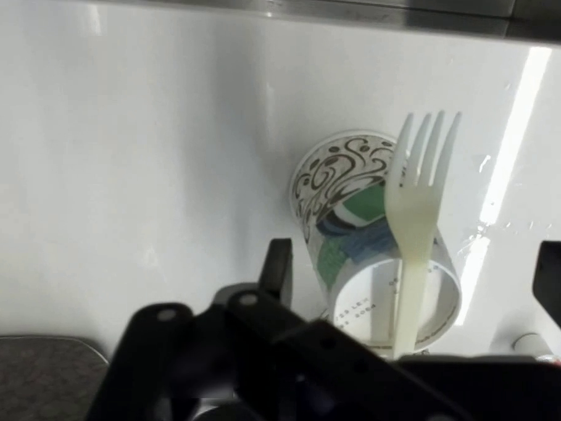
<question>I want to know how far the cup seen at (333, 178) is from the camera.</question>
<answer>26.8 cm</answer>
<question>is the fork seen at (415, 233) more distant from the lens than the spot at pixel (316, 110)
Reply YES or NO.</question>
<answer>NO</answer>
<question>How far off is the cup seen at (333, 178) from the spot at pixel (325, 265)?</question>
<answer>5.6 cm</answer>
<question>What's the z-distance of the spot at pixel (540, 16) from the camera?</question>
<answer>37.4 cm</answer>
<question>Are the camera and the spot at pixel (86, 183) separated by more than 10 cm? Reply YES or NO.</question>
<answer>YES</answer>
